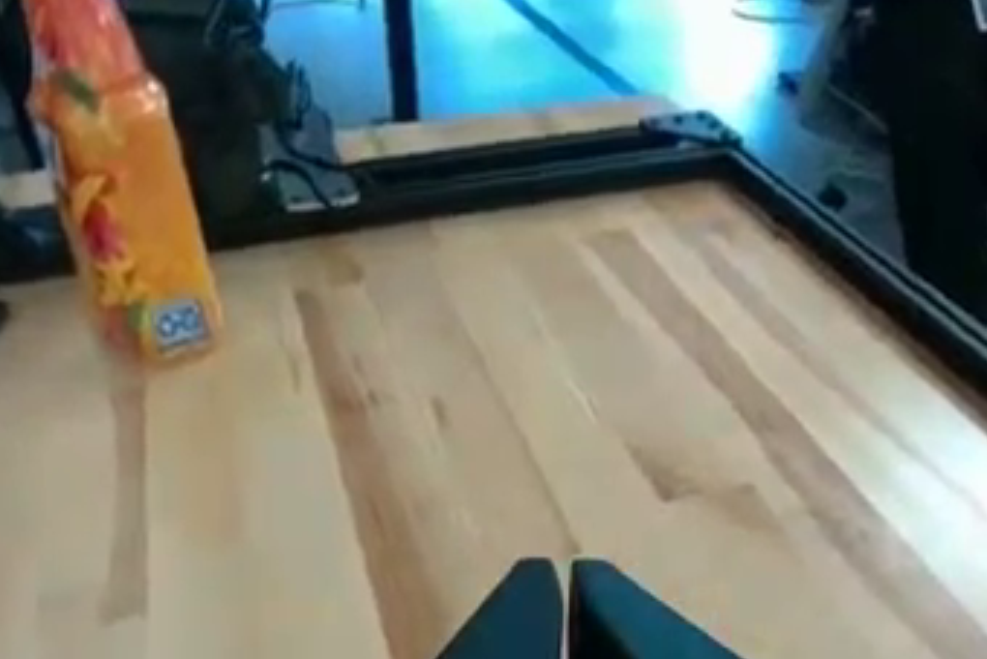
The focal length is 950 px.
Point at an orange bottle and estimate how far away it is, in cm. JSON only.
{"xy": [114, 172], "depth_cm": 47.6}
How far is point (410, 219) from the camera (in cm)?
67.4
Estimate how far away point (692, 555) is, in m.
0.418
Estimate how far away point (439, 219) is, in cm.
67.5
